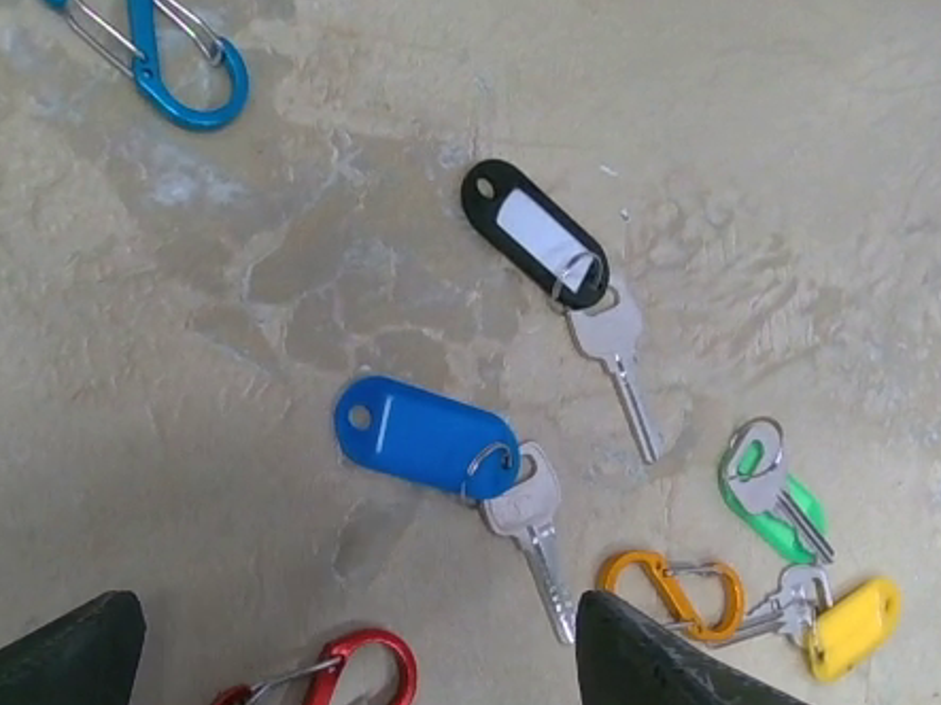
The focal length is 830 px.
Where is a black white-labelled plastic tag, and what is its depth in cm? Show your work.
Pixel: (510, 211)
Opposite edges: (468, 173), (602, 295)
Apparent size = sqrt((602 - 468)^2 + (295 - 173)^2) = 181 px
Real size ≈ 4.8 cm
Distance from the camera = focal length * real size / apparent size = 830 * 4.8 / 181 = 22.0 cm
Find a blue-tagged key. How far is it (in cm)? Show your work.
Pixel: (402, 432)
Opposite edges: (413, 480), (441, 396)
Apparent size = sqrt((441 - 413)^2 + (480 - 396)^2) = 89 px
Real size ≈ 2.2 cm
Distance from the camera = focal length * real size / apparent size = 830 * 2.2 / 89 = 20.5 cm
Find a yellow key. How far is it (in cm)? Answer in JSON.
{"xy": [854, 625], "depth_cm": 25.8}
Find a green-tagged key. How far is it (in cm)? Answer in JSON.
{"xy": [776, 506], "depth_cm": 24.9}
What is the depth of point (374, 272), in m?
0.20
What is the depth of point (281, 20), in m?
0.19
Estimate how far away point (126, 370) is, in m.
0.17
